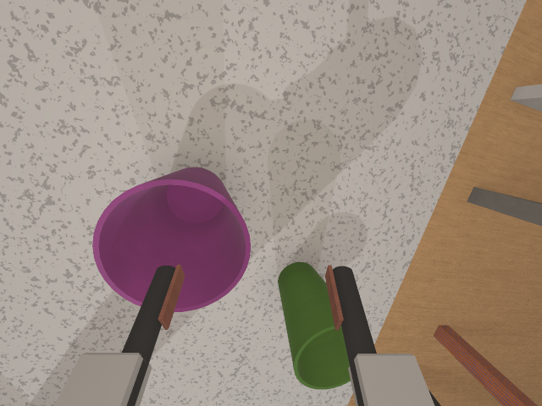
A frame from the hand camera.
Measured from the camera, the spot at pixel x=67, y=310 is 25.6 cm away.
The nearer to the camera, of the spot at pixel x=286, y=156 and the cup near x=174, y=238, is the cup near x=174, y=238.
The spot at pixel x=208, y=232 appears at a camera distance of 22.9 cm.
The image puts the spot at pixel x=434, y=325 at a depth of 179.0 cm.
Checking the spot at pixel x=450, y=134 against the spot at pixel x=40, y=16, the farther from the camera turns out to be the spot at pixel x=450, y=134.
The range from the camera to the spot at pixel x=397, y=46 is 23.5 cm.
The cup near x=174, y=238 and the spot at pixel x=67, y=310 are 16.0 cm apart.
